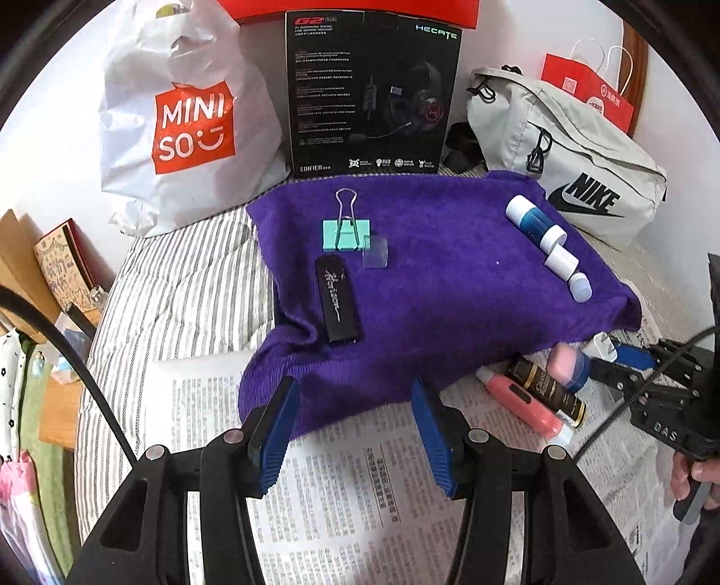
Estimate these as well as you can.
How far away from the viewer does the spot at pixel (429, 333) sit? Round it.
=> 0.19 m
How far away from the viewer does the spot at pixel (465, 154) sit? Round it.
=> 0.37 m
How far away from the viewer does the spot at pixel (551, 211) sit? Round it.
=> 0.27 m
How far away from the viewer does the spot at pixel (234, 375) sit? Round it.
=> 0.17 m
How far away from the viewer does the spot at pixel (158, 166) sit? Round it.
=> 0.19 m
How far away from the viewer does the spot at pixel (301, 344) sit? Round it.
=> 0.15 m
